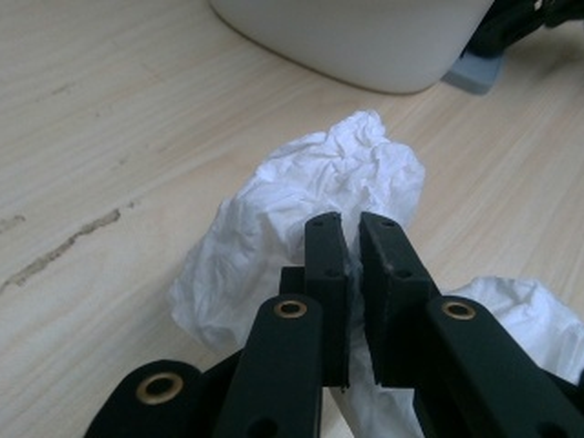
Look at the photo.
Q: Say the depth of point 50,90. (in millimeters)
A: 213 millimeters
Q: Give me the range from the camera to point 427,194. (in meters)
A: 0.214 meters
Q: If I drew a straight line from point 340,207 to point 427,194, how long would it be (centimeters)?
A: 11.3 centimeters
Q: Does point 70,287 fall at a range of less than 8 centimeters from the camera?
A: no
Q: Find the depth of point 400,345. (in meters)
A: 0.078 meters
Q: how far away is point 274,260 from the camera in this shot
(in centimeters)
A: 10.8 centimeters
